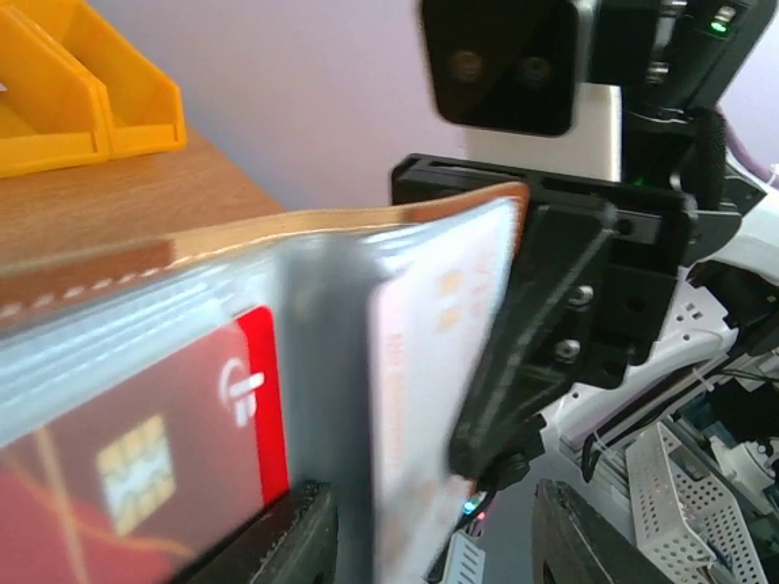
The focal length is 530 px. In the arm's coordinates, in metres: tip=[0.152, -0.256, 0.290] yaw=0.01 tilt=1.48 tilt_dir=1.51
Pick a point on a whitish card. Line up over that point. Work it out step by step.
Whitish card: pixel (436, 352)
Going straight down, the gripper lands at: (387, 544)
Gap right in the image ≈ -0.012 m, ignoring height (the point only appears right of the landing spot because of the viewpoint)
Gap up in the image ≈ 0.022 m
Image right, in the arm's axes = (cos(yaw), sin(yaw)) = (cos(0.01), sin(0.01)) = (1.000, 0.010)
Image up, in the arm's axes = (-sin(yaw), cos(yaw)) = (-0.010, 1.000)
Move = gap right · image right + gap up · image up = -0.012 · (1.000, 0.010) + 0.022 · (-0.010, 1.000) = (-0.012, 0.022) m
New position = tip + move = (0.152, -0.256) + (-0.012, 0.022) = (0.140, -0.234) m
Distance to move = √((-0.012)² + 0.022²) = 0.025 m
Lined up to begin with (within 0.02 m)? 0.025 ≥ 0.02, so no
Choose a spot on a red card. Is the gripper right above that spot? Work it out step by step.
Red card: pixel (136, 447)
Going straight down, the gripper lands at: (387, 544)
Gap right in the image ≈ -0.048 m
Gap up in the image ≈ -0.023 m, ignoring height (the point only appears above the landing spot because of the viewpoint)
Image right, in the arm's axes = (cos(yaw), sin(yaw)) = (cos(0.01), sin(0.01)) = (1.000, 0.010)
Image up, in the arm's axes = (-sin(yaw), cos(yaw)) = (-0.010, 1.000)
Move = gap right · image right + gap up · image up = -0.048 · (1.000, 0.010) + (-0.023) · (-0.010, 1.000) = (-0.048, -0.023) m
New position = tip + move = (0.152, -0.256) + (-0.048, -0.023) = (0.104, -0.279) m
Distance to move = √((-0.048)² + (-0.023)²) = 0.053 m
Lined up (within 0.02 m)? 0.053 ≥ 0.02, so no
